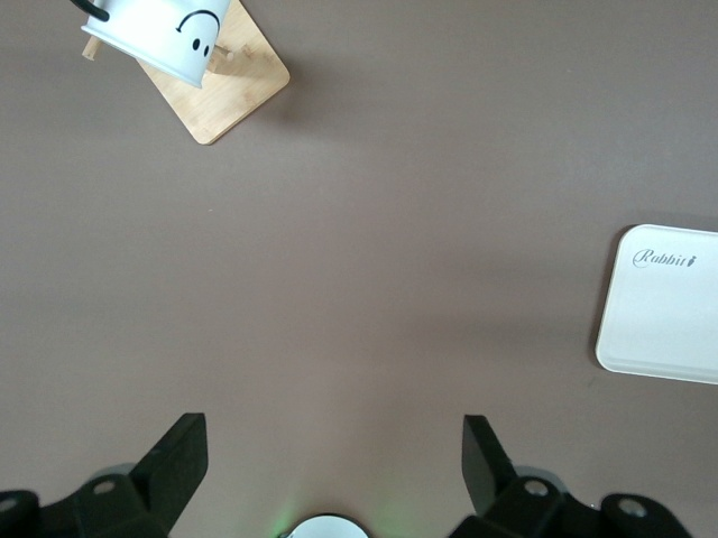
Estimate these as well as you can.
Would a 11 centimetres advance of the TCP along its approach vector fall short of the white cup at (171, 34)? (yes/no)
Yes.
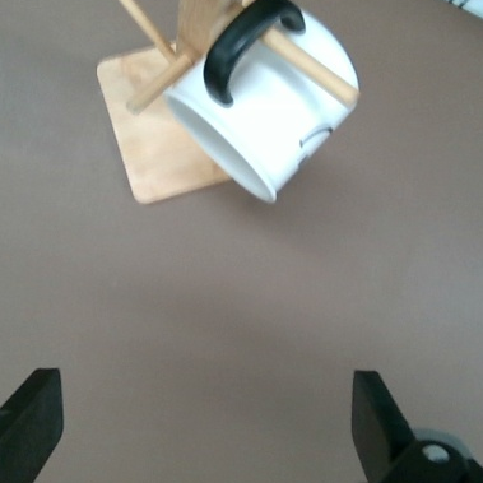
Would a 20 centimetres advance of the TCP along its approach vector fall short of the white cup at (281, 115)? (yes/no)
No.
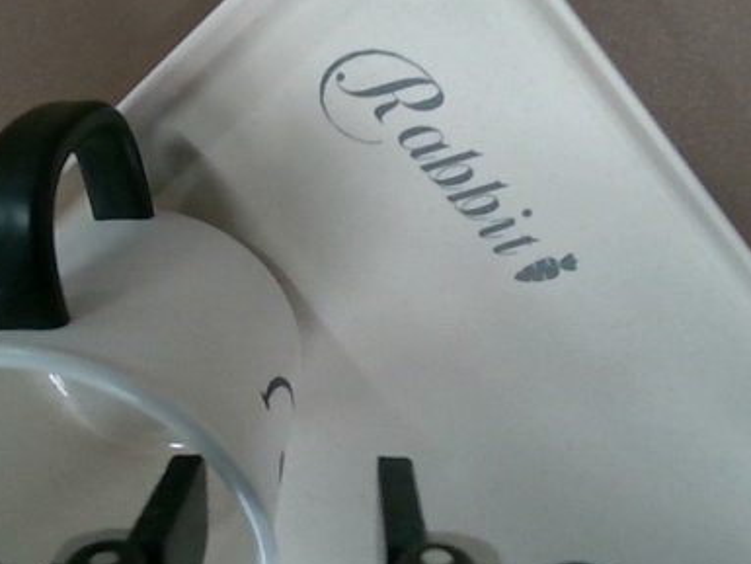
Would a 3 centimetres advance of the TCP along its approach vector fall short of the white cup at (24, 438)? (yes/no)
Yes.
